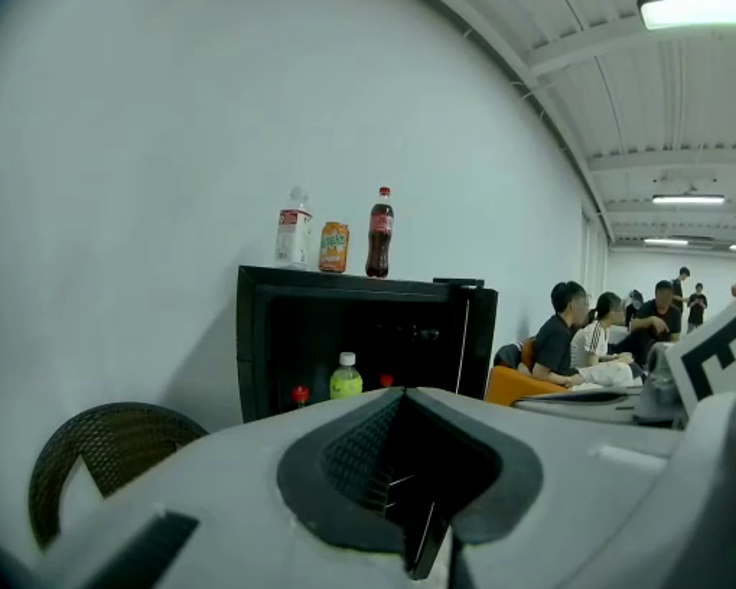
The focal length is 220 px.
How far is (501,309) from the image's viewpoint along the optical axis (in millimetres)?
1219

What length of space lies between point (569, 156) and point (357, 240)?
311.9 centimetres

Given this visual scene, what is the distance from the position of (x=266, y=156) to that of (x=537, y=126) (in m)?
2.275

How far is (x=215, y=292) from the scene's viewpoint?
562 mm

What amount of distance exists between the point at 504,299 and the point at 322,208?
3.929 feet

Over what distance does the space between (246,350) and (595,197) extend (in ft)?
15.463

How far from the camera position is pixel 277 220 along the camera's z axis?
1.997 feet

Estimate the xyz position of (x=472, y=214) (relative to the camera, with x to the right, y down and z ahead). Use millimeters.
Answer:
(526, -411, 981)

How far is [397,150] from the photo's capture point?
744 millimetres

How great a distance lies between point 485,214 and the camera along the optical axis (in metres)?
1.033

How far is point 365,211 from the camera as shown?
28.64 inches

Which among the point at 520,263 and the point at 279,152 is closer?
the point at 279,152

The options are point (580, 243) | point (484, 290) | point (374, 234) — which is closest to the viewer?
point (484, 290)

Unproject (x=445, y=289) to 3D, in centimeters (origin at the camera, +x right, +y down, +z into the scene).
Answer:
(13.7, -0.8, 37.0)

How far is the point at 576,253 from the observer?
2.049 metres

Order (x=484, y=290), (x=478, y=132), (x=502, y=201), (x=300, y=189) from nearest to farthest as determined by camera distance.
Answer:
(x=484, y=290), (x=300, y=189), (x=478, y=132), (x=502, y=201)

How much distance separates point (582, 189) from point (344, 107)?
12.232 ft

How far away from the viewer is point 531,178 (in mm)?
1274

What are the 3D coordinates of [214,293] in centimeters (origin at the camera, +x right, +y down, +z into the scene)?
(-43.1, 0.2, 56.1)

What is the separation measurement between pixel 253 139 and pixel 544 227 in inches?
81.87

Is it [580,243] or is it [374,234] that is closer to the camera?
[374,234]

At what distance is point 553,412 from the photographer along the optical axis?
10.1 cm
